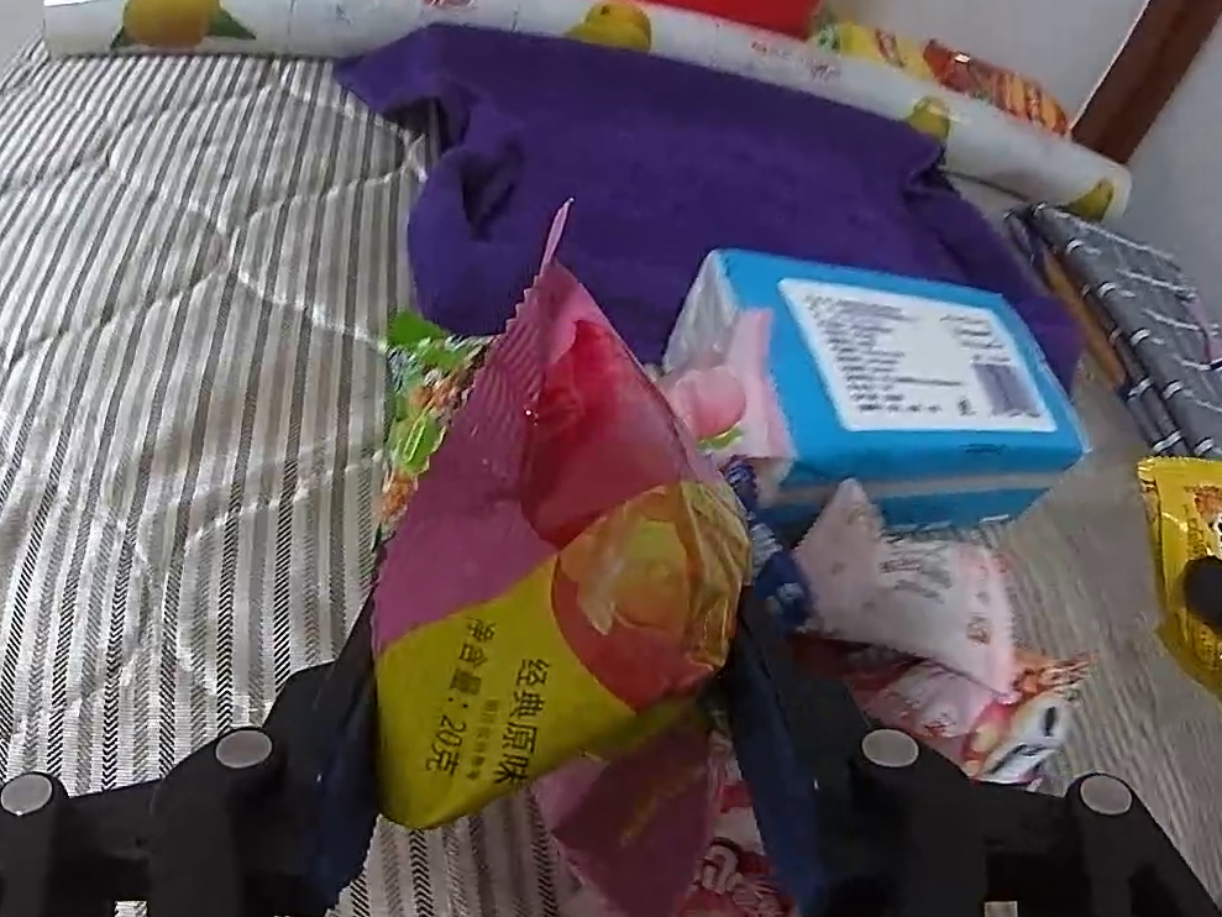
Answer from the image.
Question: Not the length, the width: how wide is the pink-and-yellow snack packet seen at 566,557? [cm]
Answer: 4.5 centimetres.

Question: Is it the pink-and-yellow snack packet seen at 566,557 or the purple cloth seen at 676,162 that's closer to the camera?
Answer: The pink-and-yellow snack packet.

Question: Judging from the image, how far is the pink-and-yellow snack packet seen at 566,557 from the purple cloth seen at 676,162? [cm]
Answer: 34.7 centimetres.

